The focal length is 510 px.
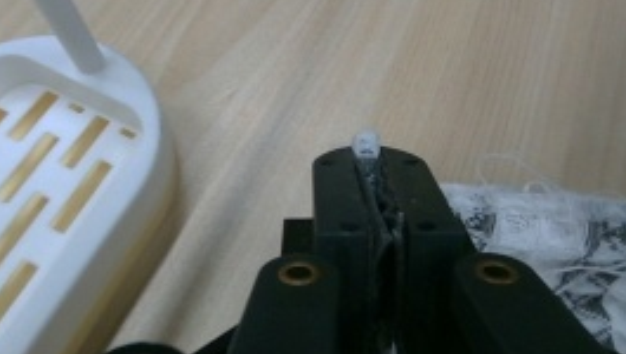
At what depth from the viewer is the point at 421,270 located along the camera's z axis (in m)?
0.077

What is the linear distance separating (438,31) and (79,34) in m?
0.118

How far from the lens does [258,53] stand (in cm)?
17.4

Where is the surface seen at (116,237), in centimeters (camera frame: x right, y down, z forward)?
(-4.7, 1.4, 12.4)

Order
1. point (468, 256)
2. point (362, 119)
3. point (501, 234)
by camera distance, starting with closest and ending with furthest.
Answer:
point (468, 256)
point (501, 234)
point (362, 119)

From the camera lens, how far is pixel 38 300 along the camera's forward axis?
0.113 meters

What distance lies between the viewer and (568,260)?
0.109 metres

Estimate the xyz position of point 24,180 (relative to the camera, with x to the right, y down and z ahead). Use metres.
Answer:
(-0.077, 0.001, 0.138)

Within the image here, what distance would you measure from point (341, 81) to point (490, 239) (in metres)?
0.082

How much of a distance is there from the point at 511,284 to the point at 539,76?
130 millimetres

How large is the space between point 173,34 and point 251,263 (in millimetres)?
85

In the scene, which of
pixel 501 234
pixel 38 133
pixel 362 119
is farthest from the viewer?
pixel 362 119

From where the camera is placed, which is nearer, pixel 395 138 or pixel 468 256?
pixel 468 256

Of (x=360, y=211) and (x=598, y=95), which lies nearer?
(x=360, y=211)

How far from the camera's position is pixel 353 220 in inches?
3.15

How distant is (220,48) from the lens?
17.4cm

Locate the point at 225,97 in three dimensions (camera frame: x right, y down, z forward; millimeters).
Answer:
(-28, -26, 166)

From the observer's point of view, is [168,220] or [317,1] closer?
[168,220]

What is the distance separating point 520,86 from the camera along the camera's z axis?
173mm

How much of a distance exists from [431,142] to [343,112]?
0.030 meters

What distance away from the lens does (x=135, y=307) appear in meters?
0.138

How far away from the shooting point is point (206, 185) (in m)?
0.153
